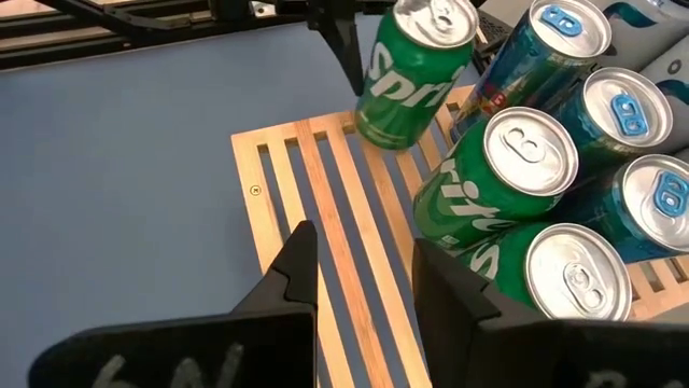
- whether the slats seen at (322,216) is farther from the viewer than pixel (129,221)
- no
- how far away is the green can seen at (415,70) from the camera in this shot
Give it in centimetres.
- 21.5 cm
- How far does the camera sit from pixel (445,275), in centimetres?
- 8.2 cm
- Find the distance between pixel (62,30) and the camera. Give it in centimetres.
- 49.6 cm
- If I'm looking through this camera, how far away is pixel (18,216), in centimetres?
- 41.0 cm
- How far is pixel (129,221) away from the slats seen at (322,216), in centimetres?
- 27.8 cm
